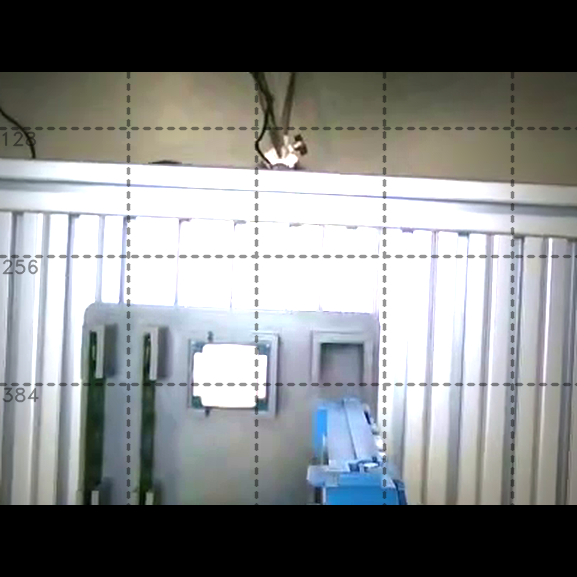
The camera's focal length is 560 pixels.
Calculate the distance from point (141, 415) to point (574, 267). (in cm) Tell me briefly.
roughly 32 centimeters
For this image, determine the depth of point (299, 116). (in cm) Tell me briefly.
I'd estimate 126 centimeters.
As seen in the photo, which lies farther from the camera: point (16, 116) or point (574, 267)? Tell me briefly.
I think point (16, 116).
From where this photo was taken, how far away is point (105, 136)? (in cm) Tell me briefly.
Approximately 127 centimeters.
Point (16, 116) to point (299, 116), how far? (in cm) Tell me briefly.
Somewhere around 63 centimeters.
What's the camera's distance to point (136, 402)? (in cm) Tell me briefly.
That's 39 centimeters.
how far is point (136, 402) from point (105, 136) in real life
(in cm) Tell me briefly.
They're about 103 centimeters apart.
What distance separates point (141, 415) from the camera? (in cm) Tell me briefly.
37 centimeters.
